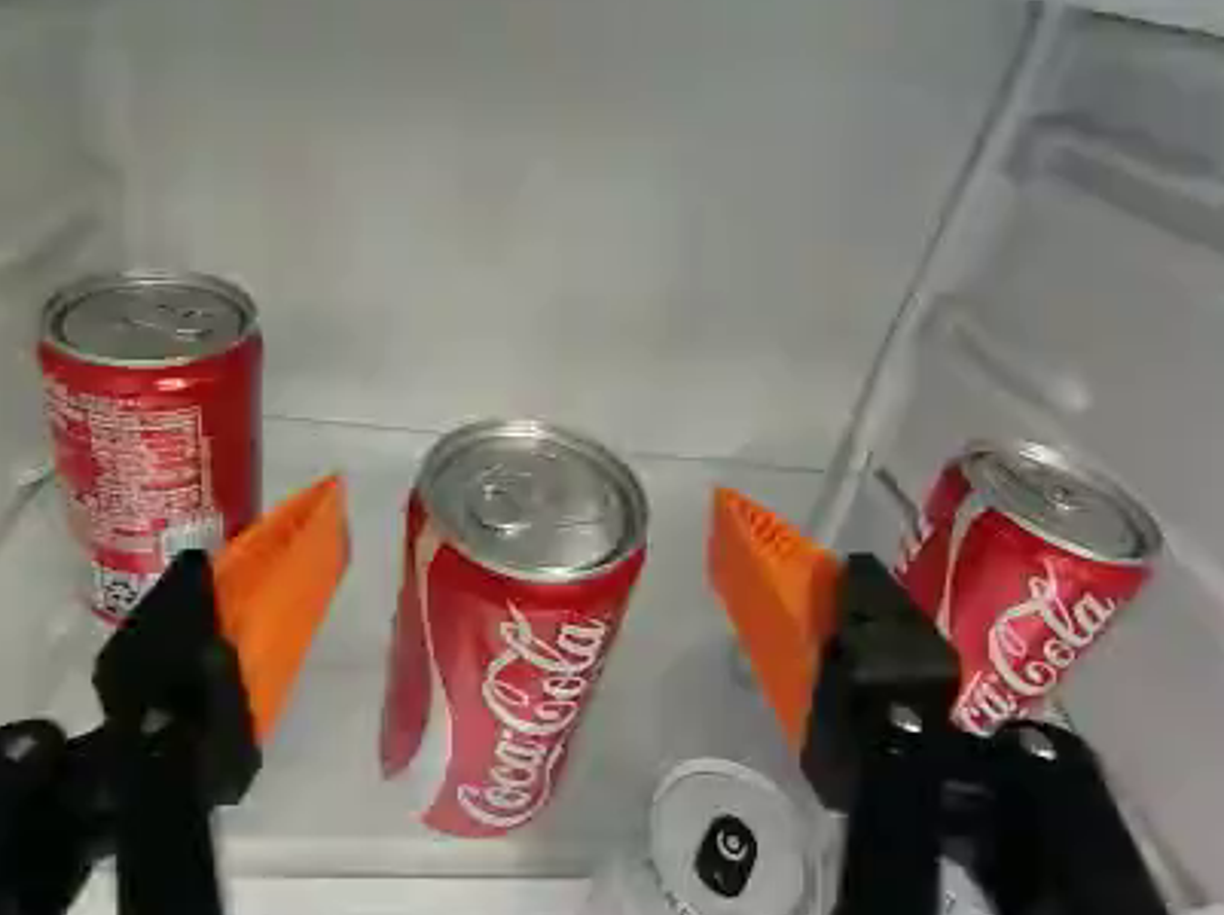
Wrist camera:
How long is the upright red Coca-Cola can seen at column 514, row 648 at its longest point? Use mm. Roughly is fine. 112
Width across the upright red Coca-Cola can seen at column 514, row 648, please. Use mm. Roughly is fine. 53
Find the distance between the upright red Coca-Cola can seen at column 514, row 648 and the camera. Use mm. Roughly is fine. 158
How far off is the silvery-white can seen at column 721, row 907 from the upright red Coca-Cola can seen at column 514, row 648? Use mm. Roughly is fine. 125
